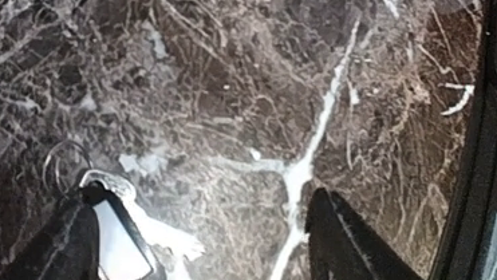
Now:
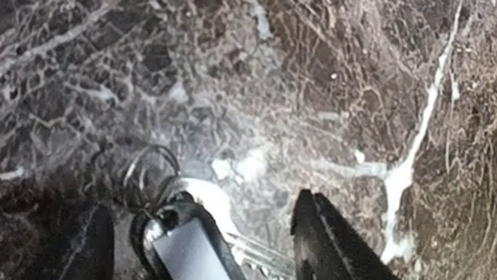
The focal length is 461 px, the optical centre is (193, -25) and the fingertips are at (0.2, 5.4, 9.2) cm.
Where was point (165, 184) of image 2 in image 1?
[81, 175]
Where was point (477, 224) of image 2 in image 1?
[390, 215]
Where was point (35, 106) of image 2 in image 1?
out of view
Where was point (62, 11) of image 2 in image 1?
out of view
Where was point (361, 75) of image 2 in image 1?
[253, 86]
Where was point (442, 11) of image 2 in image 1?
[338, 27]
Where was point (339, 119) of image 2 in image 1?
[233, 123]
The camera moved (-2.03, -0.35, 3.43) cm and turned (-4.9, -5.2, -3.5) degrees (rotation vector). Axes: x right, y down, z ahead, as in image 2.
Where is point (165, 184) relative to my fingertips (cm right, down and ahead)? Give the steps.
Same point in image 1: (81, 175)
Lens distortion: large, but it has little effect on this depth
Without the rotation = (81, 175) rotated by (4.9, 5.2, 3.5) degrees = (117, 121)
Shift in y = 121 - 184 = -63 px
Pixels from centre = 121 - (-25) = 146 px
Depth = (focal length * move down - pixels from centre * move ahead) / shift = (461 * (-0.35) - 146 * 3.43) / (-63) = (-161.35 - 500.78) / (-63) = -662.13 / (-63) = 10.5 cm
Right of the camera ≈ -0.7 cm
Down from the camera ≈ 5.1 cm
From the fingertips = (right, down, depth) - fingertips = (-0.7, 5.1, 10.5) - (0.2, 5.4, 9.2) = (-0.9, -0.3, 1.3) cm
Between the fingers? maybe
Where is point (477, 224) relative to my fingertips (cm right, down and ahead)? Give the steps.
Same point in image 1: (390, 215)
Lens distortion: too large to triangulate
Estimated depth ≈ 16.0 cm
Right of the camera ≈ 12.9 cm
Down from the camera ≈ 11.3 cm
From the fingertips = (right, down, depth) - fingertips = (12.9, 11.3, 16.0) - (0.2, 5.4, 9.2) = (12.7, 5.9, 6.8) cm
Between the fingers? no
